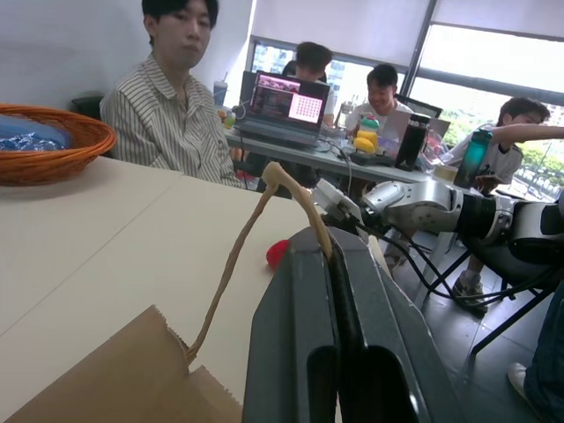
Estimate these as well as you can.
Pixel 413,322 appears at a camera distance of 2.5 in.
From the camera's viewpoint, the closer of pixel 359,164 and pixel 133,93 is pixel 133,93.
Of pixel 200,129 and pixel 404,207, the camera is farther from pixel 200,129.
Along the camera's viewing axis, pixel 132,149 is 36.8 in out.
